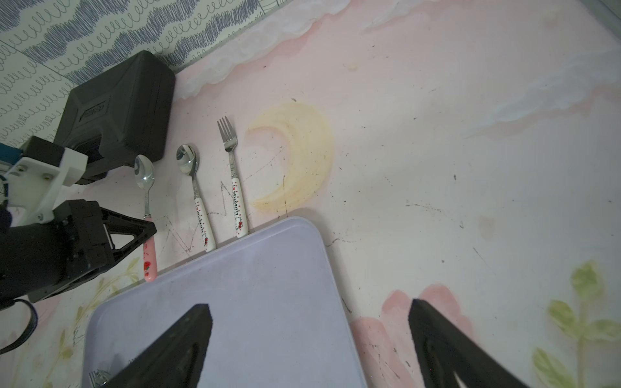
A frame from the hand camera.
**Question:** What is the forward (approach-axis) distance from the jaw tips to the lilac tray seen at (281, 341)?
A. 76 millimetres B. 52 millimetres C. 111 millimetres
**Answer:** A. 76 millimetres

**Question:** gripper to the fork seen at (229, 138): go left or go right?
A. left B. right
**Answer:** A. left

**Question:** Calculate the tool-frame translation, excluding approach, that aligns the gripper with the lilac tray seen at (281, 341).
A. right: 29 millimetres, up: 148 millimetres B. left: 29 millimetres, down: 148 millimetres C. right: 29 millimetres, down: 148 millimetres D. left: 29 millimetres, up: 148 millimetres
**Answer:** B. left: 29 millimetres, down: 148 millimetres

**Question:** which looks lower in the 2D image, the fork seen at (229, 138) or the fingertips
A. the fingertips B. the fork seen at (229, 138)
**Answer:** A. the fingertips

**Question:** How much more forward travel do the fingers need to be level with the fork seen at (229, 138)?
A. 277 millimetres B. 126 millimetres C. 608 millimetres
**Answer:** A. 277 millimetres

